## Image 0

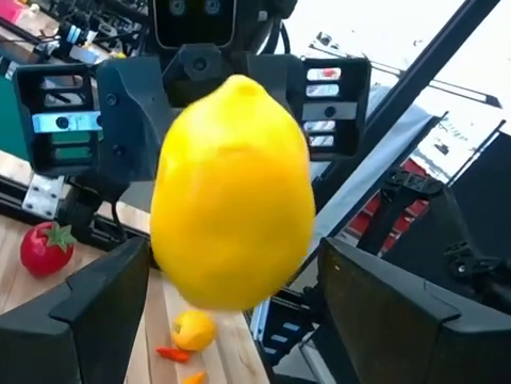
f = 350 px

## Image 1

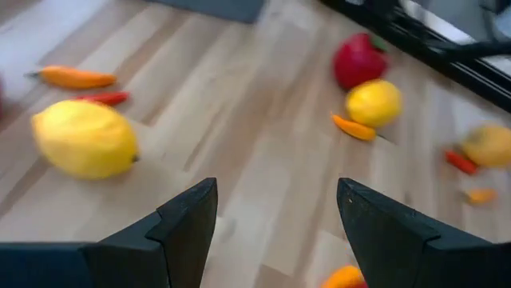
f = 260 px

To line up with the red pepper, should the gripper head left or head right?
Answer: right
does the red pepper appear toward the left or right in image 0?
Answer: left
